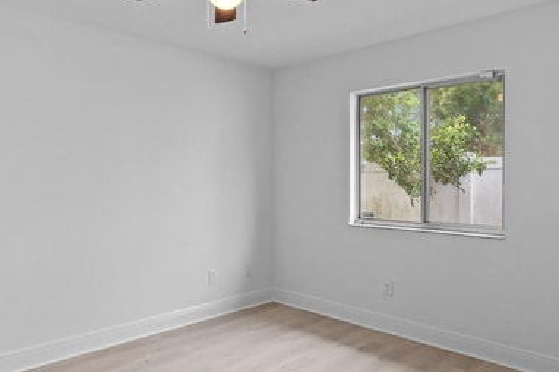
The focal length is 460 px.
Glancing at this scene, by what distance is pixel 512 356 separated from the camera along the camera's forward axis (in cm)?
353

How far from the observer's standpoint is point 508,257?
11.7 feet

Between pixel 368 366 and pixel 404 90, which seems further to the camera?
pixel 404 90

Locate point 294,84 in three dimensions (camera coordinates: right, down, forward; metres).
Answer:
(0.13, -1.04, 4.80)

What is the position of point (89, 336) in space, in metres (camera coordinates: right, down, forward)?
(-1.44, 1.14, 3.36)

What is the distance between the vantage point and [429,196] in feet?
13.6

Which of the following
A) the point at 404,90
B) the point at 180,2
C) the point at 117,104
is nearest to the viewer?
the point at 180,2

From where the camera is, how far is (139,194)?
3.73 m

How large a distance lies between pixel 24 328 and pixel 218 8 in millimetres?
2477

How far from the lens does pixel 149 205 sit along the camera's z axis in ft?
12.5

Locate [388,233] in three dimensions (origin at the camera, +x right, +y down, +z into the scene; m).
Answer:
(0.91, 0.41, 4.20)

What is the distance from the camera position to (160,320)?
3.86m

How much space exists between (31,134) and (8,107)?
23 cm

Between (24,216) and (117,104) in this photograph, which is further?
(117,104)

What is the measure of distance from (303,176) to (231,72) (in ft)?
4.14

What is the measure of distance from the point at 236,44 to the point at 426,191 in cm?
204

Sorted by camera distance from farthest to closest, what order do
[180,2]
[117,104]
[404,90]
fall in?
[404,90], [117,104], [180,2]

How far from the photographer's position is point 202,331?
3.92m

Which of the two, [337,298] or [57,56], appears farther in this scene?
[337,298]

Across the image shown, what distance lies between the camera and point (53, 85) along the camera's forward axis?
3.13m

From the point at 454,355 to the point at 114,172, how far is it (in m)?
2.92

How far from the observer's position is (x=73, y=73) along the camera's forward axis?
3255 mm

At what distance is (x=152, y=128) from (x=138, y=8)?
3.50ft
